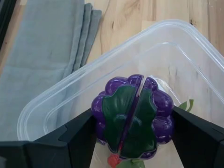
If I'm looking through this camera, how far away is the surface at [168, 48]?
A) 5 inches B) 3 inches C) 8 inches
Answer:
C)
If I'm looking through this camera, how far away is the surface at [134, 25]?
A) 9 inches B) 4 inches C) 19 inches D) 2 inches
Answer:
A)
If I'm looking through this camera, how far away is the surface at [203, 37]?
A) 2 inches B) 1 inch C) 5 inches
Answer:
C)
If I'm looking through this camera, how far away is the surface at [127, 49]?
A) 27 inches B) 16 inches C) 9 inches D) 5 inches
Answer:
D)
If I'm looking through this camera, how far away is the surface at [64, 57]?
A) 17 inches B) 5 inches C) 2 inches D) 9 inches
Answer:
D)
If I'm looking through this camera, how far away is the surface at [84, 22]?
A) 9 inches B) 15 inches
Answer:
A)
Depth to the surface at [149, 11], please.
A) 5 inches B) 2 inches C) 9 inches D) 18 inches
Answer:
C)
Straight-line distance, the surface at [127, 49] to the surface at [64, 57]?
A) 1 inch B) 9 inches C) 3 inches D) 5 inches
Answer:
D)
